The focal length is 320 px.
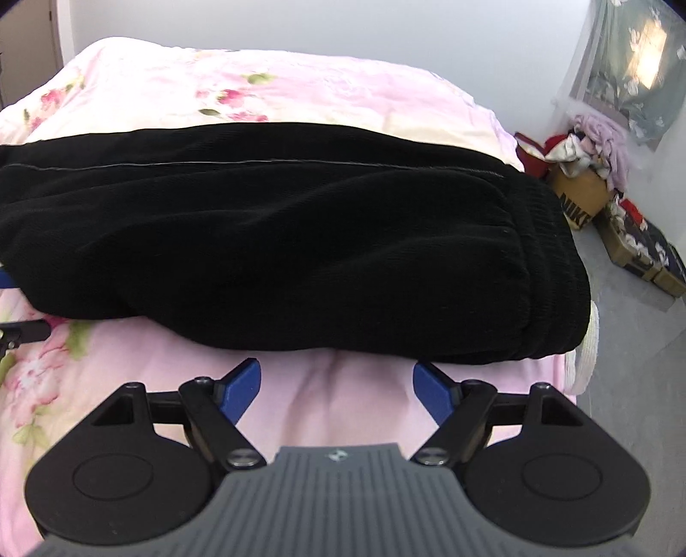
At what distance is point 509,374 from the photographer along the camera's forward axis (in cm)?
20.7

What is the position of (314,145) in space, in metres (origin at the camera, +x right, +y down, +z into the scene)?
(-0.028, -0.135, 0.278)

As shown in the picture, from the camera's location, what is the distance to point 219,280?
0.178 meters

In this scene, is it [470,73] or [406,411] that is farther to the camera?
[470,73]

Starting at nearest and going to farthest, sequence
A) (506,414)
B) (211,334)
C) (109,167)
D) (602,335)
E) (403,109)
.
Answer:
(506,414)
(211,334)
(109,167)
(403,109)
(602,335)

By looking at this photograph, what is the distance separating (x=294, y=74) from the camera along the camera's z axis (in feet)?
1.615

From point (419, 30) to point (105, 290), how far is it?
175.1cm

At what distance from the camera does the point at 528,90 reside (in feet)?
4.443

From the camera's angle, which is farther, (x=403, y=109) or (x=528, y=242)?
(x=403, y=109)

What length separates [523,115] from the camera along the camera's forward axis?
149.3cm

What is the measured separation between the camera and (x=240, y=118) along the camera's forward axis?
0.372 m

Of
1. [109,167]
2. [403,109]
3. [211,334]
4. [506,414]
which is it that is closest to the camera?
[506,414]

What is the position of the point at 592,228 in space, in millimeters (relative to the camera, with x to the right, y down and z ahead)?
(1501, -378, 1502)

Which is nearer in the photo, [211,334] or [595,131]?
[211,334]

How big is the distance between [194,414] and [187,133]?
0.325m

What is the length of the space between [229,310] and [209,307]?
0.042ft

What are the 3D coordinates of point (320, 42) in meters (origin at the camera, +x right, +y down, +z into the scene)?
(-0.130, -1.292, 1.306)

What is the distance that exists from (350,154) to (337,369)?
0.191m

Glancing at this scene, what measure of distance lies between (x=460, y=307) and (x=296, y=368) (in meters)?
0.103

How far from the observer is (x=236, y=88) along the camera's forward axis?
442 millimetres

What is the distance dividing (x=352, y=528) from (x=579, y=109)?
217.9 cm

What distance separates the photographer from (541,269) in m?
0.180

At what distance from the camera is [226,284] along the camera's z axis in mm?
180
